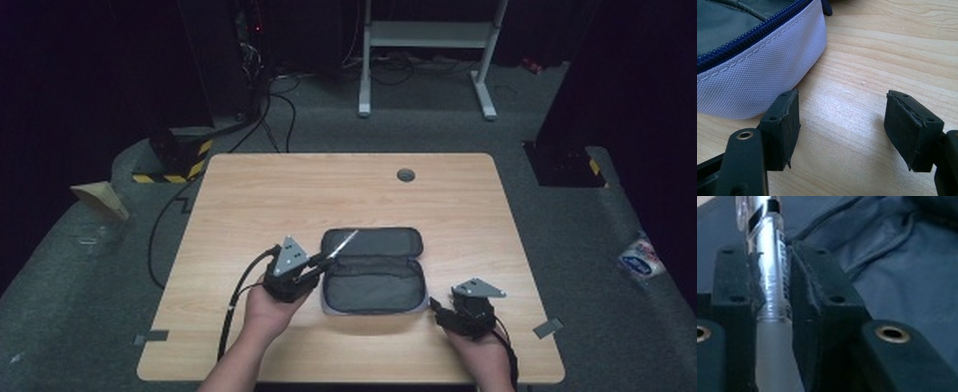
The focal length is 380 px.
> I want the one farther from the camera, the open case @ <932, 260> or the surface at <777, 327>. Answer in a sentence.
Between the open case @ <932, 260> and the surface at <777, 327>, the object deeper in the scene is the open case @ <932, 260>.
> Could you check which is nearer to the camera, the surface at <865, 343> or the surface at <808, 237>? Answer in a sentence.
Between the surface at <808, 237> and the surface at <865, 343>, the nearer to the camera turns out to be the surface at <865, 343>.
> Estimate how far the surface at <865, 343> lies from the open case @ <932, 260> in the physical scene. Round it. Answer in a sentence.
Measured point to point, the open case @ <932, 260> and the surface at <865, 343> are 22 cm apart.
